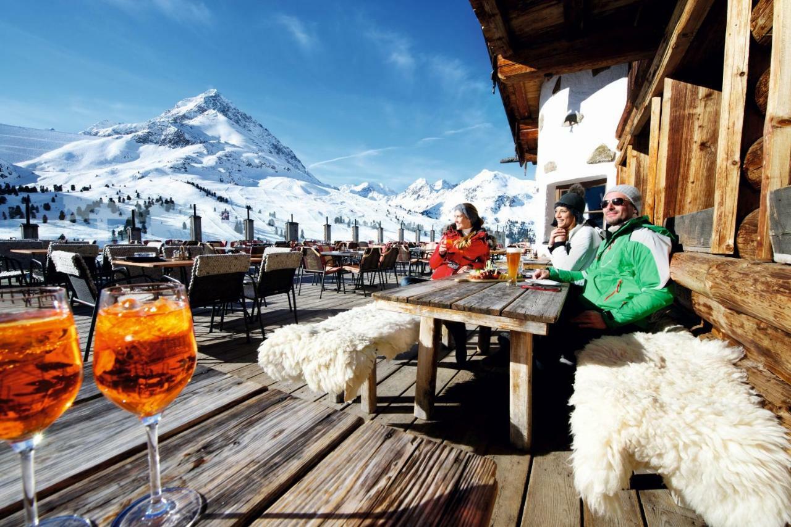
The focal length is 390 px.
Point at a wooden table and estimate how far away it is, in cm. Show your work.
Pixel: (482, 315)
Edges: (376, 292), (531, 358)
Span in pixels = √((531 - 376)² + (358 - 292)²) = 168 px
Real span ≈ 87.8 cm
Depth = focal length × real span / span in pixels = 390 × 87.8 / 168 = 203.8 cm
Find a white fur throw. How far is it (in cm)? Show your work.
Pixel: (337, 347)
Edges: (261, 366), (418, 329)
Span in pixels = √((418 - 261)² + (366 - 329)²) = 161 px
Real span ≈ 85.2 cm
Depth = focal length × real span / span in pixels = 390 × 85.2 / 161 = 206.4 cm
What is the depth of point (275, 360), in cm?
205.6
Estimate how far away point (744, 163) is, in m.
1.810
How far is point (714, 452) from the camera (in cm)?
131.2
